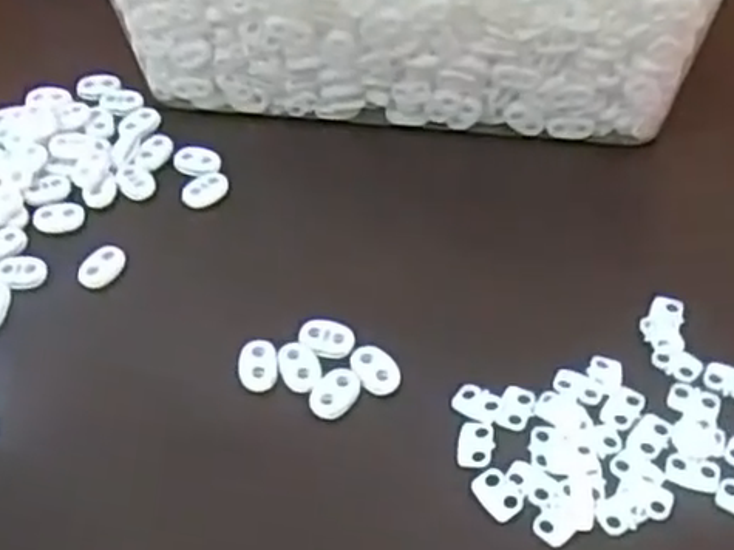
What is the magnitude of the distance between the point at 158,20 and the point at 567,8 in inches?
7.26

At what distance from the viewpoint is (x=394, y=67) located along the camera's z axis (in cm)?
45.1

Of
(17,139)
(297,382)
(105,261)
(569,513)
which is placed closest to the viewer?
(569,513)

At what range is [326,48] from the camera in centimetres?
44.8

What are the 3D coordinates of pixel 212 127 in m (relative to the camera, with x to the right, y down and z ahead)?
(-0.077, -0.073, 0.482)

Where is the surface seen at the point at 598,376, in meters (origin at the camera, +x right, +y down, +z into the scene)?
(0.089, 0.039, 0.381)

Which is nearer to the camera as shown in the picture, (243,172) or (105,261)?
(105,261)

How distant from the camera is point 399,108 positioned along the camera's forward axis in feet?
1.550

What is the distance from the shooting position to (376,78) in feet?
1.510

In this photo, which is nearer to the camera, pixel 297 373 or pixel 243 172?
pixel 297 373

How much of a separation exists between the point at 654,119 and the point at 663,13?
0.067 m

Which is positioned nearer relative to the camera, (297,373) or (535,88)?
(297,373)

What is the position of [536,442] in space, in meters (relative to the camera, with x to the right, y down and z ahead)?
(0.062, 0.062, 0.362)

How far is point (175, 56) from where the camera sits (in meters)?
0.464

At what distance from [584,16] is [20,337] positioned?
0.277m

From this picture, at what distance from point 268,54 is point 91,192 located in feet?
0.343

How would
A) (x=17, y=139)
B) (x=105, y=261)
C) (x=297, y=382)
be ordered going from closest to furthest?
(x=297, y=382) < (x=105, y=261) < (x=17, y=139)

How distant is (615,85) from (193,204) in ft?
0.654

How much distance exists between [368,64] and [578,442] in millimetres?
200

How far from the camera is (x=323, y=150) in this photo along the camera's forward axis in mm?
482

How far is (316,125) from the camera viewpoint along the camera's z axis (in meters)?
0.489

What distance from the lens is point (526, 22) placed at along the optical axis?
414 mm

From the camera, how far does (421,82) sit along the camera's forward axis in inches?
18.01
